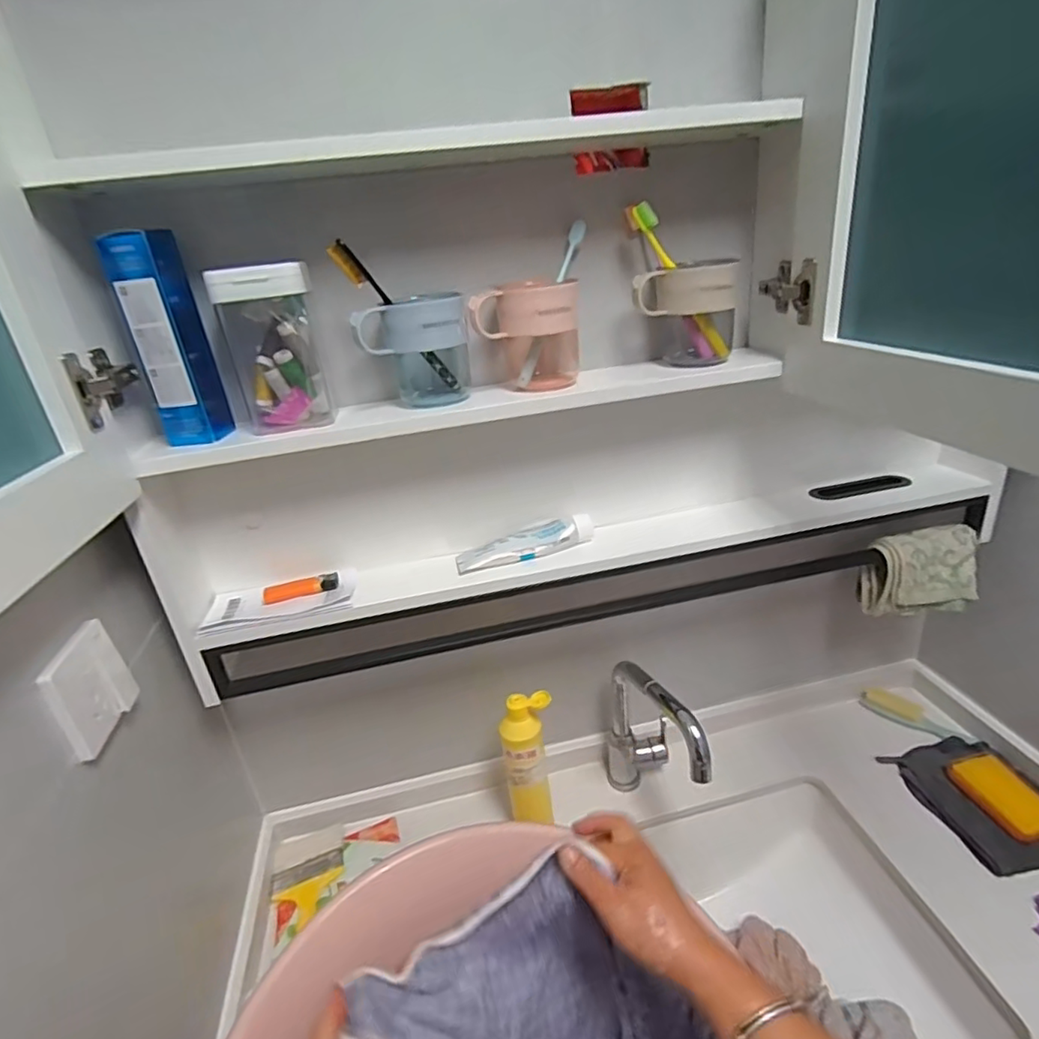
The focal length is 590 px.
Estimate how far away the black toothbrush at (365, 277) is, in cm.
57.6
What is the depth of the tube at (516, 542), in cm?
69.6
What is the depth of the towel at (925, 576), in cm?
76.7
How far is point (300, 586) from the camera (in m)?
0.665
